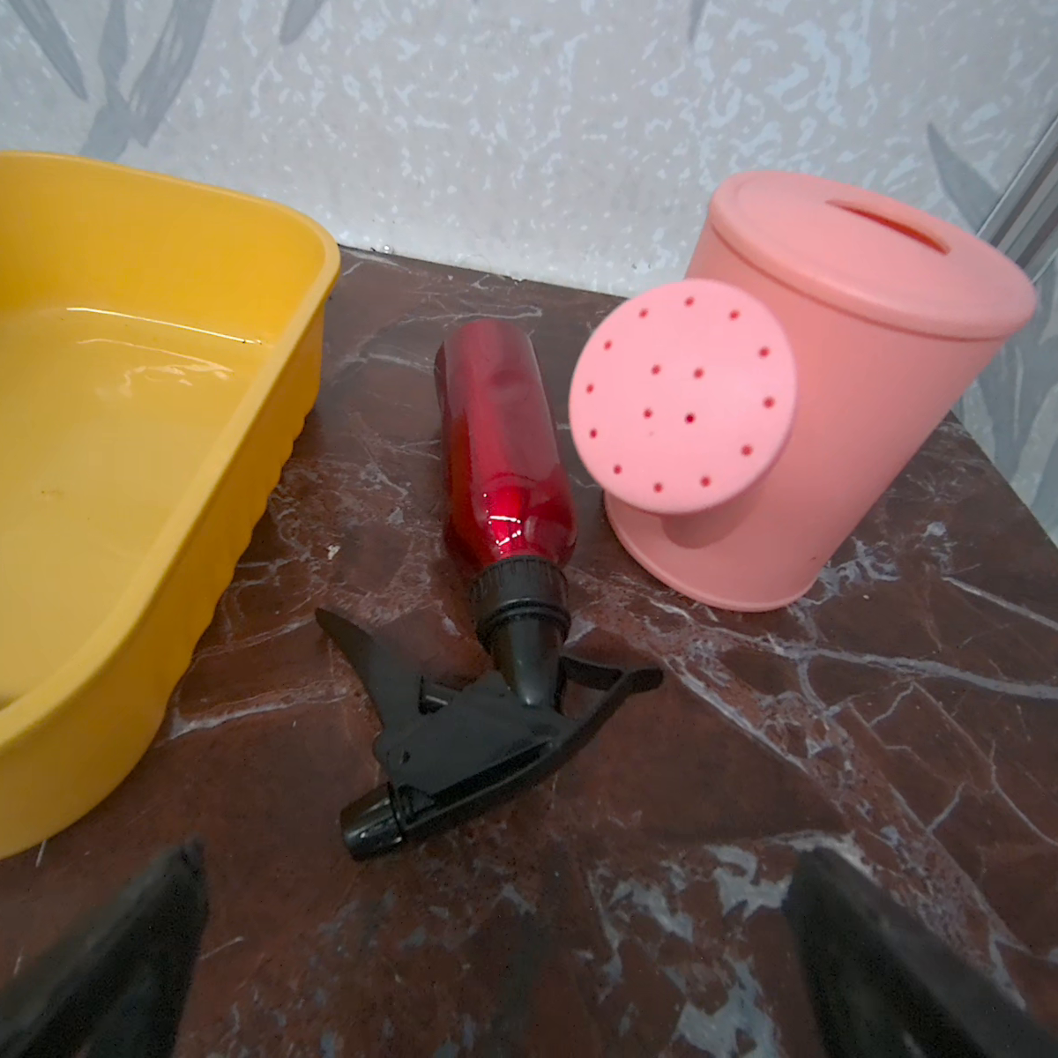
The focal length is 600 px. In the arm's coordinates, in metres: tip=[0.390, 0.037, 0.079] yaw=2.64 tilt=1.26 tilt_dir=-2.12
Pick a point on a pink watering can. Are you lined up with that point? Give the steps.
Pink watering can: at (767, 383)
Where the gripper would land if it went straight down: (441, 978)
Gap right in the image: about 0.044 m
Gap up in the image: about 0.061 m
Image right, in the arm's axes = (cos(yaw), sin(yaw)) = (cos(2.64), sin(2.64)) = (-0.877, 0.481)
Image up, in the arm's axes = (-sin(yaw), cos(yaw)) = (-0.481, -0.877)
Move = gap right * image right + gap up * image up = 0.044 * (-0.877, 0.481) + 0.061 * (-0.481, -0.877) = (-0.068, -0.032) m
New position = tip + move = (0.390, 0.037) + (-0.068, -0.032) = (0.322, 0.005) m
Distance to move = sqrt((-0.068)^2 + (-0.032)^2) = 0.075 m
Lined up (within 0.02 m)? 0.075 >= 0.02, so no
